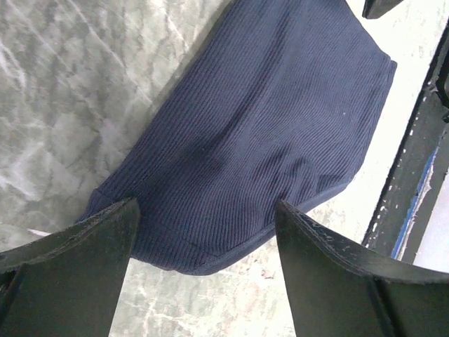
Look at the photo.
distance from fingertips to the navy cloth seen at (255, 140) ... 2.3 in
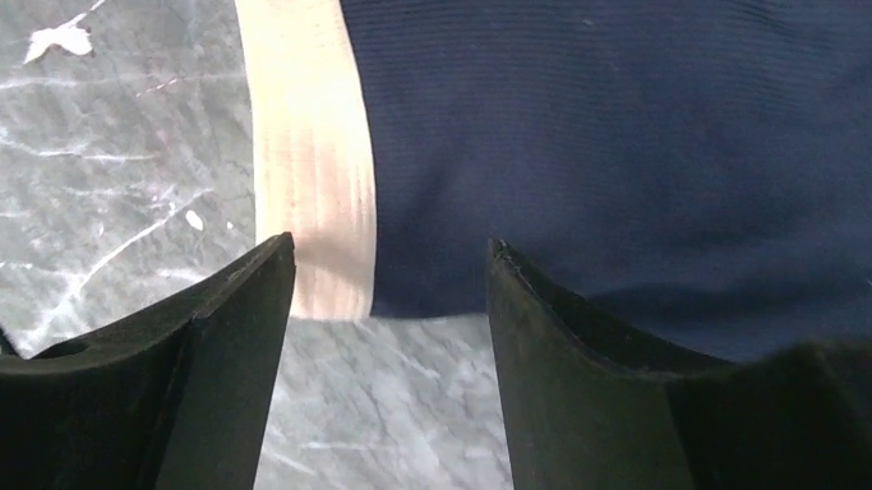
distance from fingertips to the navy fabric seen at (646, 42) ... 3.4 in
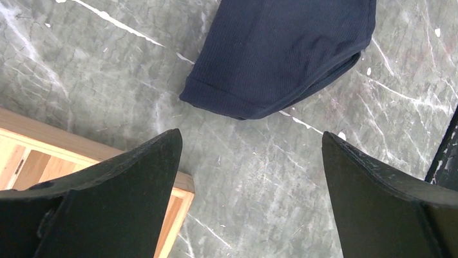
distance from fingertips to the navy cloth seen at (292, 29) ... 6.2 in
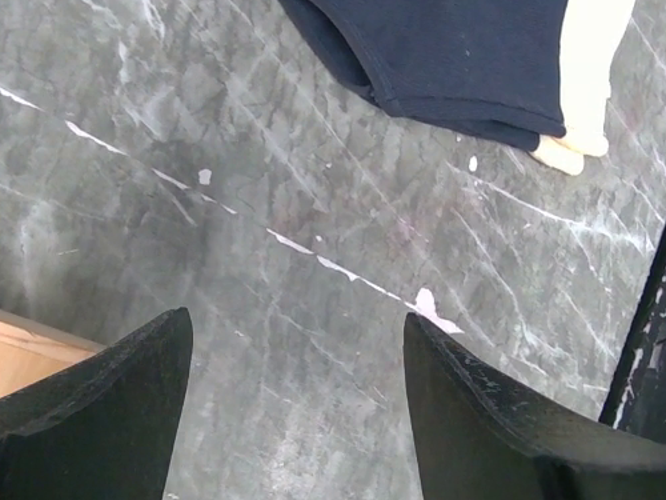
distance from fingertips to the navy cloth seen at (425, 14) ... 8.4 in
